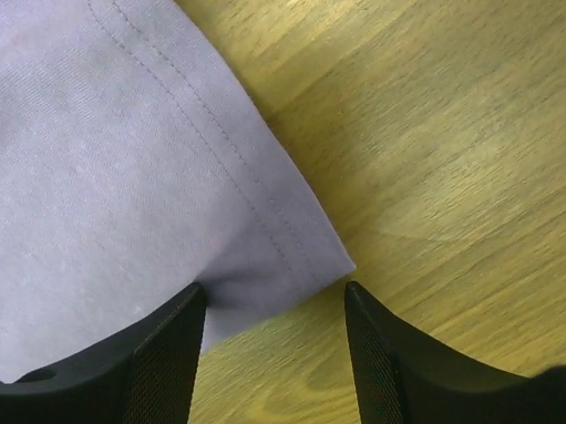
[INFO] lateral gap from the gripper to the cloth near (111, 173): 5.1 cm to the left.
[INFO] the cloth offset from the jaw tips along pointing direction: 2.4 cm.
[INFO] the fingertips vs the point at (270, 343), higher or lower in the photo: Higher.
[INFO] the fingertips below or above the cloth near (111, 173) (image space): Below.
